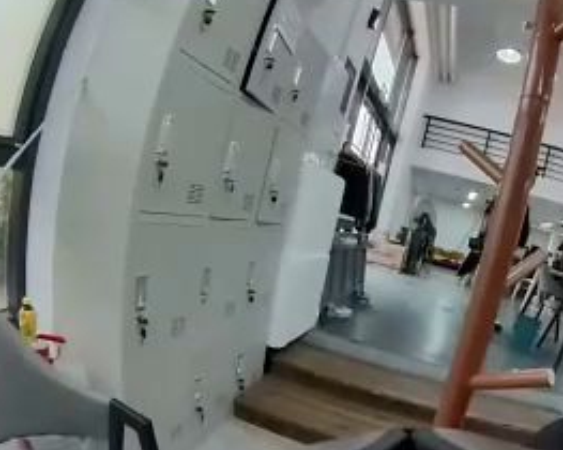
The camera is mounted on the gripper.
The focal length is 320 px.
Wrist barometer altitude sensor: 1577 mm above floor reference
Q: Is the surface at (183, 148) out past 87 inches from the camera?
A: No.
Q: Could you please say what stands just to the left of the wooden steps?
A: A bank of pale lockers stands just to the left of the wooden steps.
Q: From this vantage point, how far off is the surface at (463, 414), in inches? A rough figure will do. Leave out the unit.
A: 10
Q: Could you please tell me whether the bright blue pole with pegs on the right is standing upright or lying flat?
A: It's upright, but reddish-brown, not blue.
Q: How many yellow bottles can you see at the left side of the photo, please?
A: There is one yellow bottle.
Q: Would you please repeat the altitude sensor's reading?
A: 1577 mm
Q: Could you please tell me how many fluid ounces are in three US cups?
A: Three US cups contain 24 US fluid ounces.
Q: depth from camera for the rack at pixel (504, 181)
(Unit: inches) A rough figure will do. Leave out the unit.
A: 10
